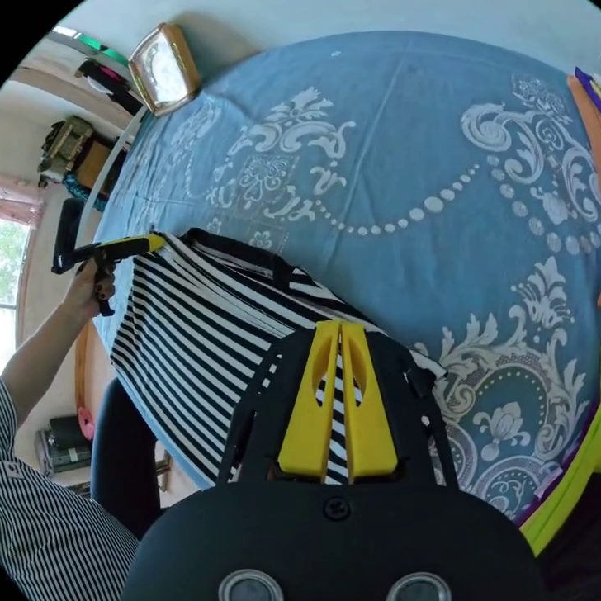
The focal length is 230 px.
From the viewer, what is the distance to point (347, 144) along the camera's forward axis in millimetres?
346

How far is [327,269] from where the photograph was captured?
31.8 centimetres

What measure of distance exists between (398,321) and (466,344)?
3.39 inches

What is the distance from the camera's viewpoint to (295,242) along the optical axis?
1.164 feet

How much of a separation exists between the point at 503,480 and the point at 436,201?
376mm

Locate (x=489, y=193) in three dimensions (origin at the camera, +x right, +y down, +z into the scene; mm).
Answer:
(241, -153, 225)

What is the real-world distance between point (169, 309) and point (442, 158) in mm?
575

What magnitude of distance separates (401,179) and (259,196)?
0.829 ft

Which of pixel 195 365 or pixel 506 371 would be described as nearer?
pixel 506 371

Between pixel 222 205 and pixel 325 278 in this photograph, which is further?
pixel 222 205

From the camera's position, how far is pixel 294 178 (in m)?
0.386

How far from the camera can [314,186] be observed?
361mm

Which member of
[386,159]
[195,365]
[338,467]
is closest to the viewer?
[338,467]

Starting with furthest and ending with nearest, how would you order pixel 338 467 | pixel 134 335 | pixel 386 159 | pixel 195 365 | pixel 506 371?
pixel 134 335 → pixel 195 365 → pixel 386 159 → pixel 338 467 → pixel 506 371

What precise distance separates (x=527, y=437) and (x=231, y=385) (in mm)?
427

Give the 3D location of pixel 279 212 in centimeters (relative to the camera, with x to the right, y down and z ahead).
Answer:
(-3.8, -14.9, 38.4)

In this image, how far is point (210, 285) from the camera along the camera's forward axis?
0.415 meters

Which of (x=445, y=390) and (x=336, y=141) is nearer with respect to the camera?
(x=445, y=390)

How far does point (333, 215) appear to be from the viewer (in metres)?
0.333

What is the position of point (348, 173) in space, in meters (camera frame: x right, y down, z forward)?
(0.069, -0.201, 0.335)

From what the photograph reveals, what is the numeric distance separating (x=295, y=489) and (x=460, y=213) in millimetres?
327

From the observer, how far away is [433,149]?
0.895 feet

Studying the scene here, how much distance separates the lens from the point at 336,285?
0.307 meters
